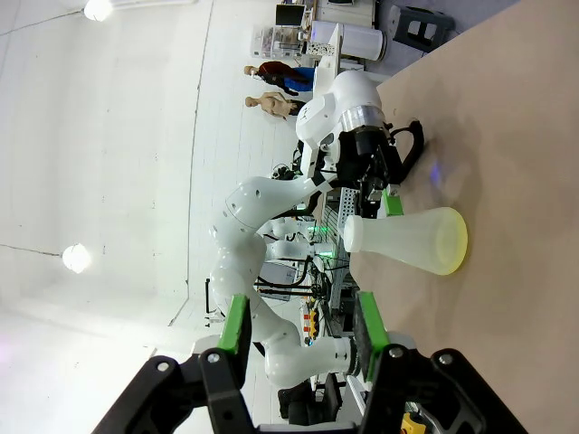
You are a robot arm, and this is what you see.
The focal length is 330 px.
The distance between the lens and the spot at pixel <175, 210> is 437.0 centimetres.
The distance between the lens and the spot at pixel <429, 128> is 56.1 centimetres.
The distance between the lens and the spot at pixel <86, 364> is 298.7 centimetres.
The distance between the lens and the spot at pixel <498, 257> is 34.7 centimetres.
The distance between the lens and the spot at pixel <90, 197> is 412.5 centimetres.
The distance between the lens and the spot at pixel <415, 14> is 168.8 centimetres.
